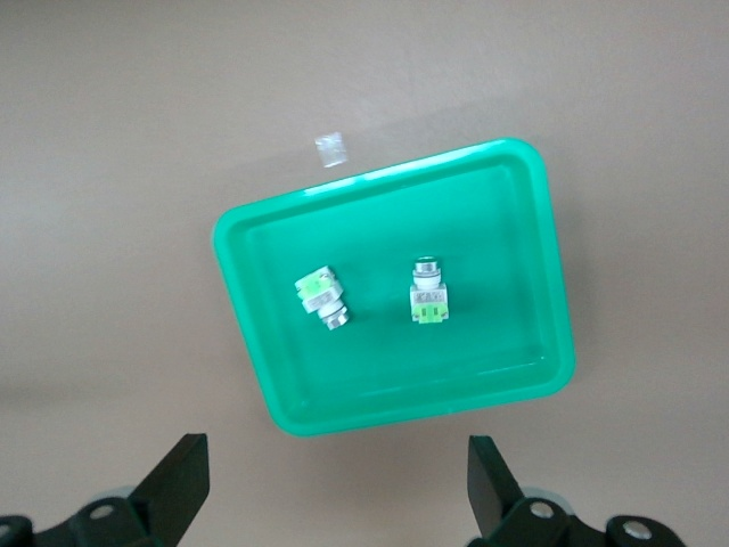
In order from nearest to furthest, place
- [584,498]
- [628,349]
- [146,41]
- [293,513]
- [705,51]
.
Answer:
1. [705,51]
2. [146,41]
3. [628,349]
4. [584,498]
5. [293,513]

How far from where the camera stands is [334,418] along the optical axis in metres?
0.49

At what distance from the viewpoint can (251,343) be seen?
463 millimetres

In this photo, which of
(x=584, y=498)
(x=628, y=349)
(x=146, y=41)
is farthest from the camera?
(x=584, y=498)

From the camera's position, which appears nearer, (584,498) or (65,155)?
(65,155)

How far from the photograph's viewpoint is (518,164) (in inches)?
16.14

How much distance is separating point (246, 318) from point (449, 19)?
343 millimetres

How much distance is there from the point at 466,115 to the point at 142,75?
1.051 ft

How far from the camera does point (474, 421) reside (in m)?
0.50

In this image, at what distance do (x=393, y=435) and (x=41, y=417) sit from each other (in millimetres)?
456

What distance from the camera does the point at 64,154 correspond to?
46.5 centimetres

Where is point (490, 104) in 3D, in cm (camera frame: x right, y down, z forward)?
(11.4, -16.2, 40.9)

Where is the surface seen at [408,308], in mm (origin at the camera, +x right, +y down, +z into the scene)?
(43, 32, 471)

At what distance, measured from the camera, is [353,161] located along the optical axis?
43.7 centimetres

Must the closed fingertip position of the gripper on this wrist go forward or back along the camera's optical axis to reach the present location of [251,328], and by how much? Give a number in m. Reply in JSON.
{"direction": "forward", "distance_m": 0.294}

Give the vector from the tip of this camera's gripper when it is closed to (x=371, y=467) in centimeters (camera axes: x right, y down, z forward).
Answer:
(1.5, 16.8, 37.2)

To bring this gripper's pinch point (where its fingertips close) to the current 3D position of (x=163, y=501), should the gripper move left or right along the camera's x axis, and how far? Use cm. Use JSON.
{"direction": "left", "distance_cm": 4.4}

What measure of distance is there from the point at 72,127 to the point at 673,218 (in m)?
0.61

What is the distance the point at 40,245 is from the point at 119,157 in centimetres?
14.8

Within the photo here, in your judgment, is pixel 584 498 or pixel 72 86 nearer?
pixel 72 86

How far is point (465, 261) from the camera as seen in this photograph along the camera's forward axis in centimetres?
45.1

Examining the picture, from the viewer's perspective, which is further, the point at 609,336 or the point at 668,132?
the point at 609,336

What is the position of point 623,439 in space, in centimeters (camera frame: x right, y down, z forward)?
(28.7, 18.1, 49.1)

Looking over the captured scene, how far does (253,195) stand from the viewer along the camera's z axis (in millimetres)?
457

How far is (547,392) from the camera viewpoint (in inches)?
17.76

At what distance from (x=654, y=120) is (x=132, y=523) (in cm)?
47.9

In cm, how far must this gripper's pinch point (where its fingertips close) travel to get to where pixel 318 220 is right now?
31.8
